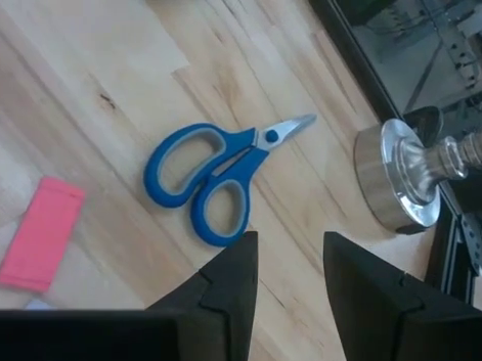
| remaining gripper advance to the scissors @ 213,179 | 99 millimetres |
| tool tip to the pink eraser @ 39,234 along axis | 30 millimetres |
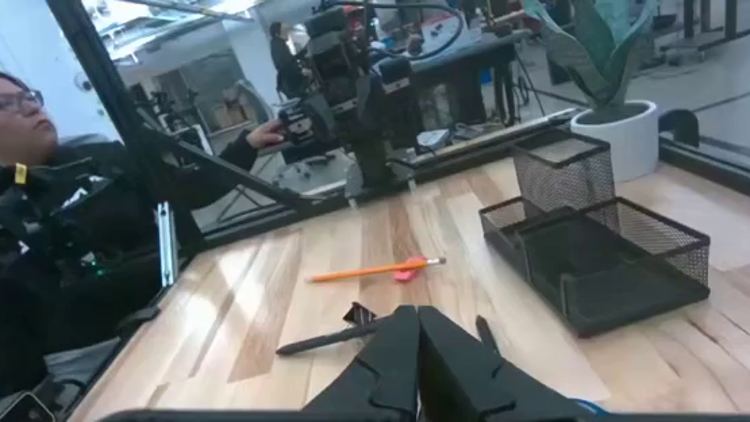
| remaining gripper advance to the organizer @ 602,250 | 290 millimetres |
